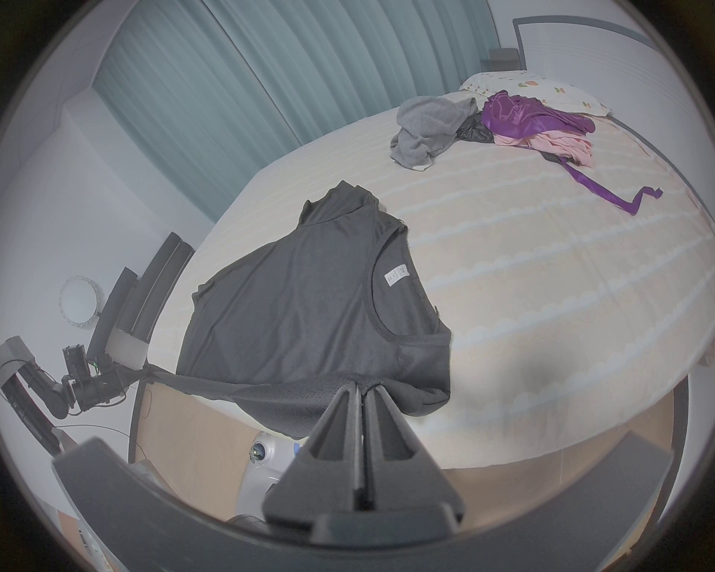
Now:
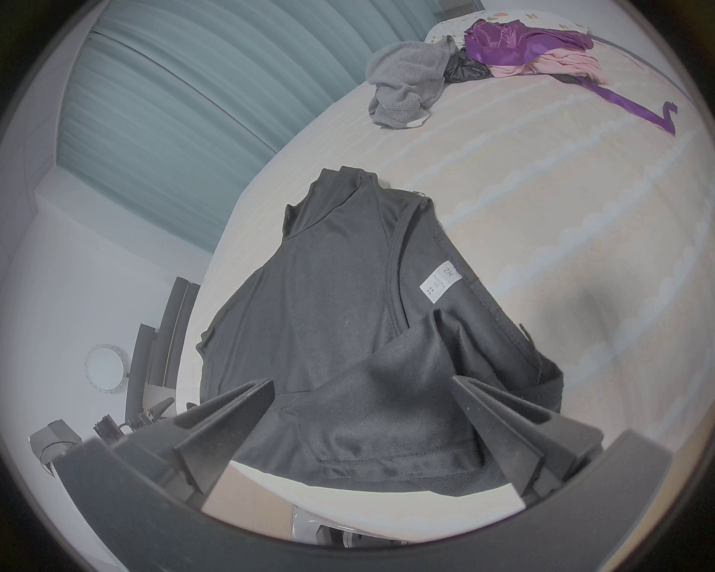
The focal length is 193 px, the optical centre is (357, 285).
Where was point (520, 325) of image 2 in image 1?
[434, 307]
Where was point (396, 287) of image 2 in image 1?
[370, 273]
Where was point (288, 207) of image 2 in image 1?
[307, 202]
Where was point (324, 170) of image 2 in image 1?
[343, 181]
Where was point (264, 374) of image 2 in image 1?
[258, 322]
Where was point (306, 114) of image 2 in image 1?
[338, 118]
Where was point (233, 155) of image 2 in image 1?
[261, 133]
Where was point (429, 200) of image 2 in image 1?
[406, 227]
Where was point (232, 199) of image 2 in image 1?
[246, 174]
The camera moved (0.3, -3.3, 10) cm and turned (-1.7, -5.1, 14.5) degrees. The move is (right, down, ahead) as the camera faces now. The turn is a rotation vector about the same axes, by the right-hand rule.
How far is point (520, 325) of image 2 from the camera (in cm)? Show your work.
In image 1: (434, 307)
Lens distortion: too large to triangulate
Estimated depth ≈ 10.2 cm
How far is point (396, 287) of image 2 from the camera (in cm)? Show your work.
In image 1: (370, 273)
Lens distortion: small
With the camera's turn undone = (370, 273) rotated by (1.7, 5.1, -14.5) degrees = (383, 262)
Parallax in y = 262 - 287 = -25 px
Pixels from centre = 262 - 285 = -23 px
Depth = (focal length × move down - pixels from centre × move ahead) / parallax = (193 × (-3.3) - (-23) × 10) / (-25) = (-636.9 - (-230)) / (-25) = -406.9 / (-25) = 16.3 cm
